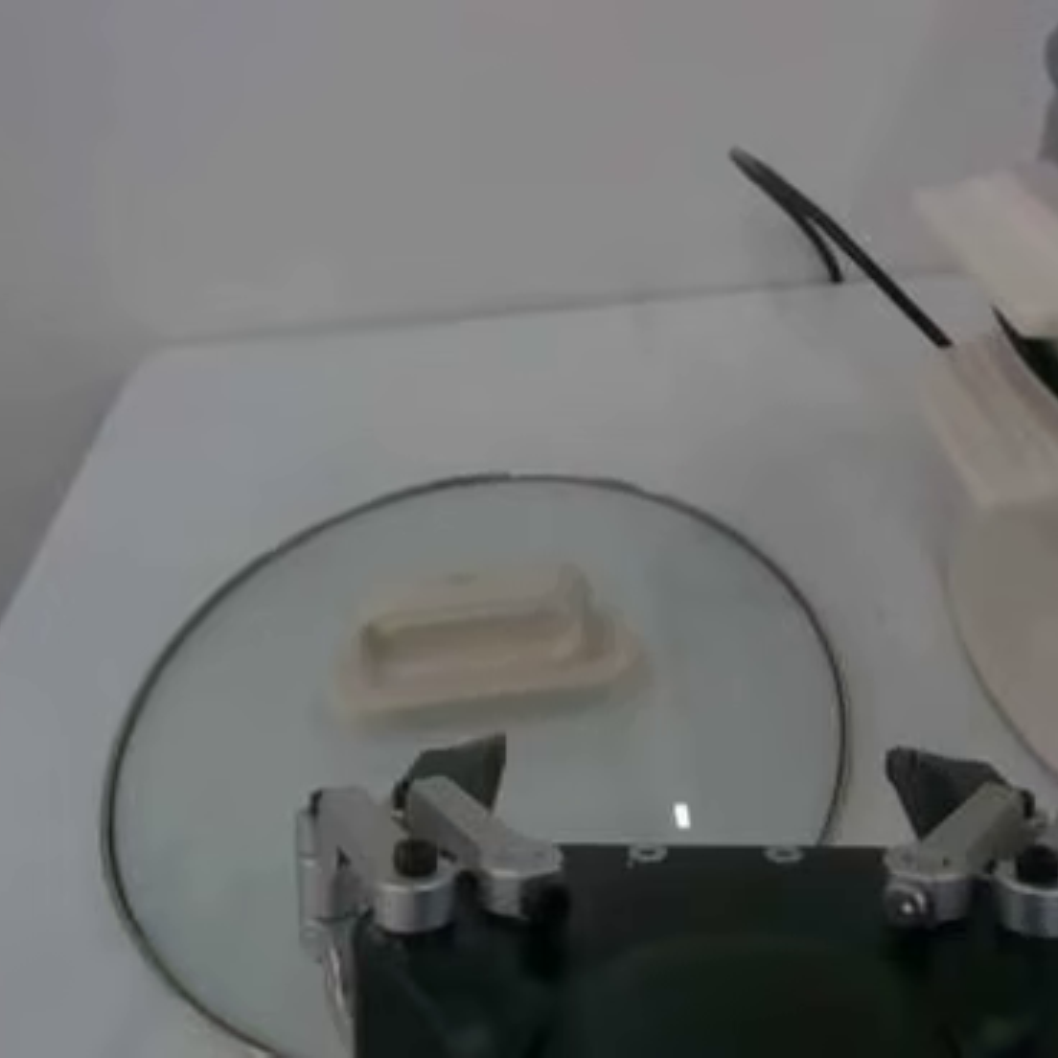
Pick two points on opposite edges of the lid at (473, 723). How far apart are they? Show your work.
Actual size ≈ 28.1 cm
Opposite edges: (110, 881), (793, 584)
Size in pixels = √((793 − 110)² + (881 − 584)²) = 745 px
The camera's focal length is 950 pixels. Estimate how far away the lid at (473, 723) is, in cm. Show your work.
Depth = focal length × actual size / size in pixels = 950 × 28.1 / 745 = 35.8 cm
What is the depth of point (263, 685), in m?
0.376
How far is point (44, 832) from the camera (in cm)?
33.4
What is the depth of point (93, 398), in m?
0.590
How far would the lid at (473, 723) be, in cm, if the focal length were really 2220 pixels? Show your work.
Depth = focal length × actual size / size in pixels = 2220 × 28.1 / 745 = 83.7 cm
